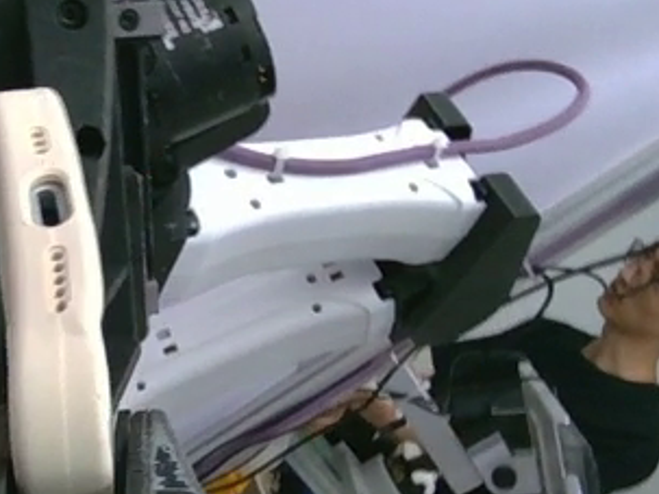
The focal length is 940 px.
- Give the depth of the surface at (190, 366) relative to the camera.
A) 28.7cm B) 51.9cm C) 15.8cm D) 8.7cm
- B
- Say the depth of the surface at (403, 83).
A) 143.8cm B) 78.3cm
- B
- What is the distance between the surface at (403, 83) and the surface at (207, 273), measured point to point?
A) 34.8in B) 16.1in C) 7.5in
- B
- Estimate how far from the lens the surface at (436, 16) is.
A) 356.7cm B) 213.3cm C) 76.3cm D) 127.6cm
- C
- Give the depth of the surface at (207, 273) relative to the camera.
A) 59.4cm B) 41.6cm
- B
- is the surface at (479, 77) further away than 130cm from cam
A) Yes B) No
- B
